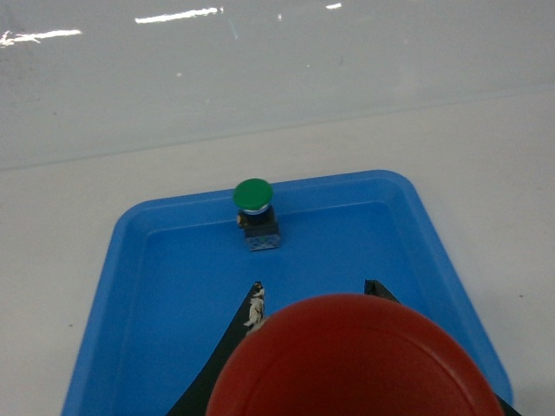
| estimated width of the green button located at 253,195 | 37 mm |
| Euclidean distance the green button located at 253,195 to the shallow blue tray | 165 mm |
